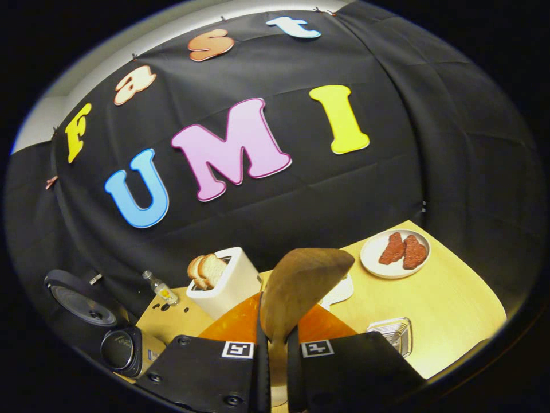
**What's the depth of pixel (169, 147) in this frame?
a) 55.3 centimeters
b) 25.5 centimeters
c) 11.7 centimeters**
a) 55.3 centimeters

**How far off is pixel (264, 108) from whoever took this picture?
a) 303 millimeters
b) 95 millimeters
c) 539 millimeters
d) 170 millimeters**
c) 539 millimeters

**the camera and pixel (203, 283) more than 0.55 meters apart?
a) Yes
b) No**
b) No

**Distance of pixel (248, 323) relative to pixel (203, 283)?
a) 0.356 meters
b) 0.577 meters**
a) 0.356 meters

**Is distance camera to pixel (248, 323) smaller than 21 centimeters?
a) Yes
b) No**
a) Yes

